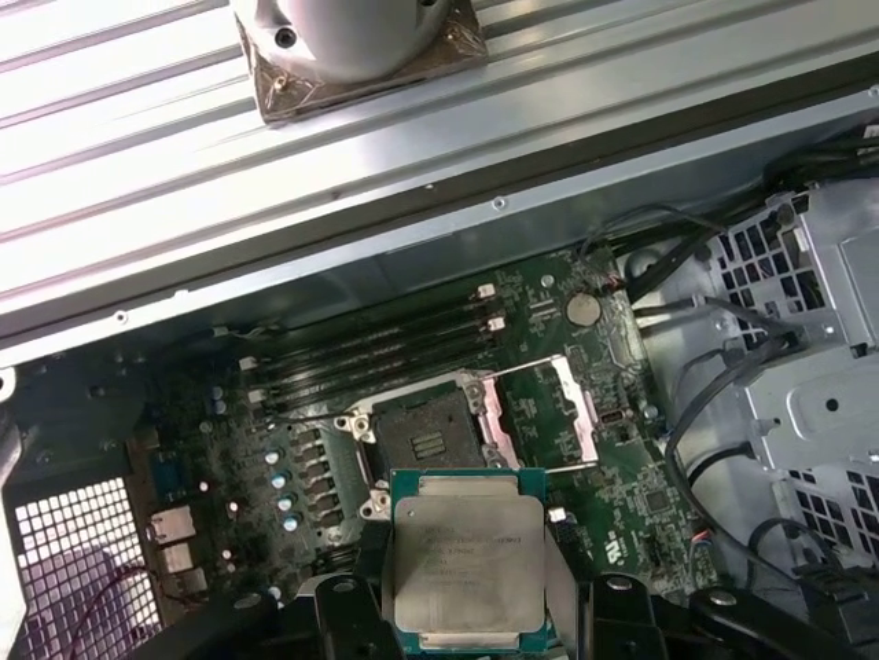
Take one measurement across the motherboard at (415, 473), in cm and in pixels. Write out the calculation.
Actual size ≈ 30.2 cm
Opposite edges: (154, 534), (662, 416)
Size in the image = sqrt((662 - 154)^2 + (534 - 416)^2) = 522 px
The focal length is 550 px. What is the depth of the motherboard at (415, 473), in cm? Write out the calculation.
Depth = focal length * actual size / size in the image = 550 * 30.2 / 522 = 31.8 cm
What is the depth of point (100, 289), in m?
0.191
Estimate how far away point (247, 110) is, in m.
0.377
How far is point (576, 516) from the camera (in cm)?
32.7
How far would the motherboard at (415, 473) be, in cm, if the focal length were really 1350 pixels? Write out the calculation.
Depth = focal length * actual size / size in the image = 1350 * 30.2 / 522 = 78.1 cm
